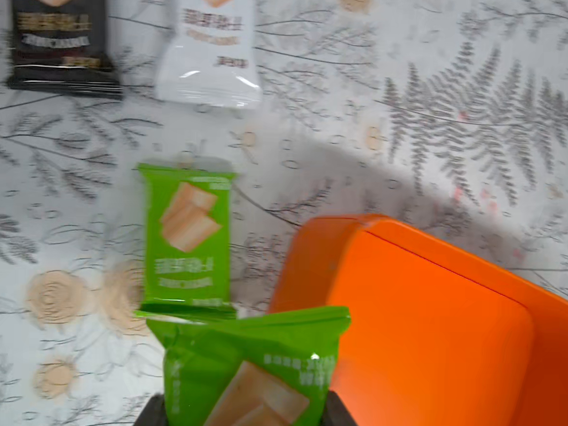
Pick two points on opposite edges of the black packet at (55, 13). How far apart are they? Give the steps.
Real size ≈ 4.3 cm
Opposite edges: (11, 14), (106, 12)
Size in pixels = √((106 − 11)² + (14 − 12)²) = 95 px
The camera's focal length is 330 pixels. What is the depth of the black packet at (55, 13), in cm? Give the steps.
Distance = focal length × real size / size in pixels = 330 × 4.3 / 95 = 14.9 cm
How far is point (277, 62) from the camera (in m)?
0.191
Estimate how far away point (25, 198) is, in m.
0.167
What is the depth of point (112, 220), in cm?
17.6
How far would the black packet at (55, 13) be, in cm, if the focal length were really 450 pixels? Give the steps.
Distance = focal length × real size / size in pixels = 450 × 4.3 / 95 = 20.4 cm
